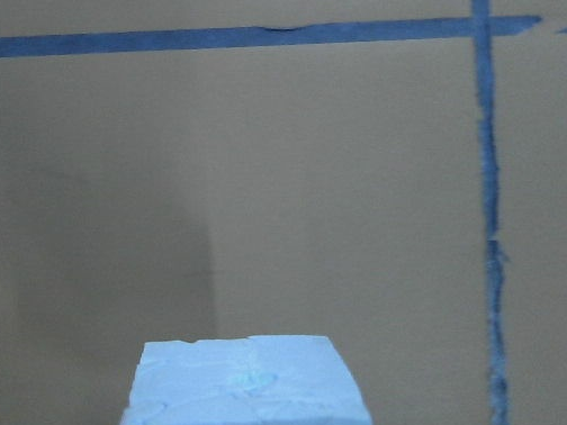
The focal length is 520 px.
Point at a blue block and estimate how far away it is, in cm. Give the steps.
Position in the image: (174, 398)
Endpoints: (133, 387), (357, 387)
Apparent size = 357 - 133 = 224 px
Physical size: about 6.4 cm
Distance from the camera = focal length * physical size / apparent size = 520 * 6.4 / 224 = 14.9 cm
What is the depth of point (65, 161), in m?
0.258
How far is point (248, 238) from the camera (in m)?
0.259
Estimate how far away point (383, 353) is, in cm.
25.8
